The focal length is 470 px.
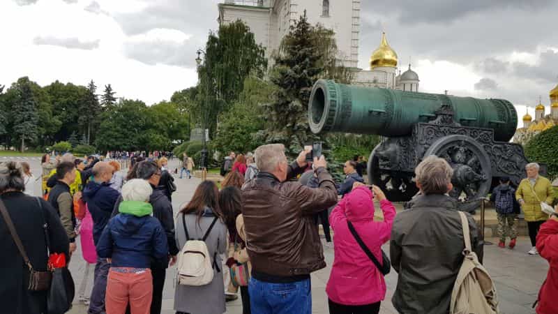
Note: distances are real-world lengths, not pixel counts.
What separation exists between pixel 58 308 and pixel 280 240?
1.75 metres

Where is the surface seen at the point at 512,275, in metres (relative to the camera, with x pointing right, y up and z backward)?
(3.16, -1.60, -6.38)

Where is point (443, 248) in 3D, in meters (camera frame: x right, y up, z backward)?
(0.98, -0.54, -2.80)

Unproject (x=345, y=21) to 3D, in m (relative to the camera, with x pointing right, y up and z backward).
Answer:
(5.94, 12.05, -42.06)

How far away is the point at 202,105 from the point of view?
3375 centimetres

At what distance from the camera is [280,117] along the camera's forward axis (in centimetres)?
1845

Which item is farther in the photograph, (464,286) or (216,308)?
(216,308)

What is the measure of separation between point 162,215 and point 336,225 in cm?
167

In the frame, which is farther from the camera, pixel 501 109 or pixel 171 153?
pixel 171 153

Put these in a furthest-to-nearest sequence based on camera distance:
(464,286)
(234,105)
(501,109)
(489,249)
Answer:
1. (234,105)
2. (501,109)
3. (489,249)
4. (464,286)

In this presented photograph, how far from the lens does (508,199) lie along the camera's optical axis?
8.02 metres

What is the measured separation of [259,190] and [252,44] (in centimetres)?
3336

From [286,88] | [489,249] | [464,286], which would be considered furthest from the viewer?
[286,88]

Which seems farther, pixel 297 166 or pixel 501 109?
pixel 501 109

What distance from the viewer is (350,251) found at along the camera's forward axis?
3.41 metres

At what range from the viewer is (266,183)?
298 centimetres

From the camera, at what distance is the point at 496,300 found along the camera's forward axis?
2.76 metres

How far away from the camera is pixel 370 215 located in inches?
134

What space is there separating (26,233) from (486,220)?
820 cm

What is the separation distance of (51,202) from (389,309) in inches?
155

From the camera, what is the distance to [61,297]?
3398mm

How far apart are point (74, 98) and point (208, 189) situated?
78.7 m

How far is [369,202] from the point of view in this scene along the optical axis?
3.37 meters
